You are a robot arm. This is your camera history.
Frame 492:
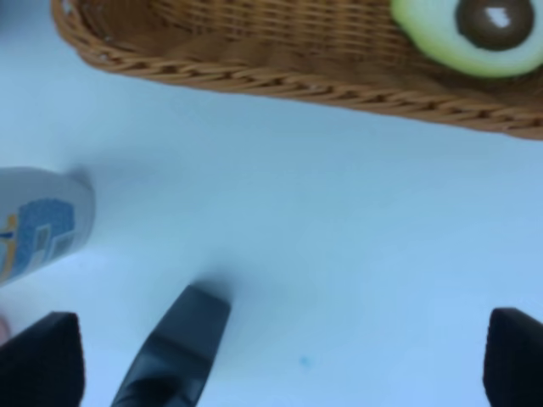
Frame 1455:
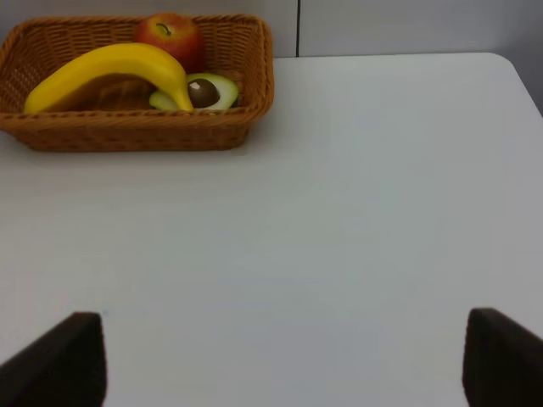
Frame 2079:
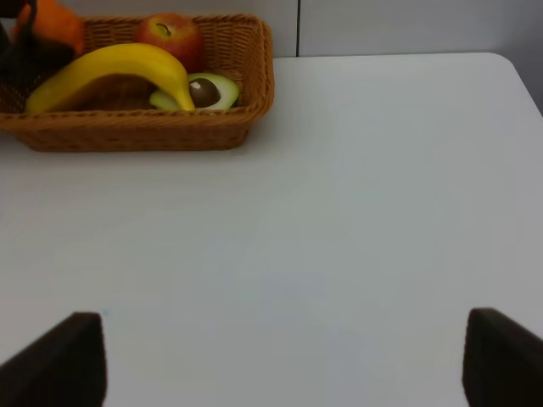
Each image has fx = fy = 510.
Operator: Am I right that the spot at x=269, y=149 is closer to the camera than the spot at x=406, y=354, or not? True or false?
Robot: False
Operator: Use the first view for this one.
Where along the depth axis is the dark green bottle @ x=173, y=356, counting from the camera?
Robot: Approx. 24.0cm
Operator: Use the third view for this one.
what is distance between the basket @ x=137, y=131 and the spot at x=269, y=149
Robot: Approx. 12.9cm
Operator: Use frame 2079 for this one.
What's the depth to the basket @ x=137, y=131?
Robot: Approx. 47.3cm
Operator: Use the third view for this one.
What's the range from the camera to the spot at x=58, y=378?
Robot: Approx. 9.5cm
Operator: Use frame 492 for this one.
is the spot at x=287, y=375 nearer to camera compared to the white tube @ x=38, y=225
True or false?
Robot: False
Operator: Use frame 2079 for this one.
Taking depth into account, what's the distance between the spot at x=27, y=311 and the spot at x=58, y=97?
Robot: Approx. 22.1cm
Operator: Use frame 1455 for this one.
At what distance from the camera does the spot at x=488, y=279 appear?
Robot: Approx. 40.9cm
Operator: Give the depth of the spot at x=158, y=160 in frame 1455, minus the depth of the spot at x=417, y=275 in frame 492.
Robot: 17.2cm
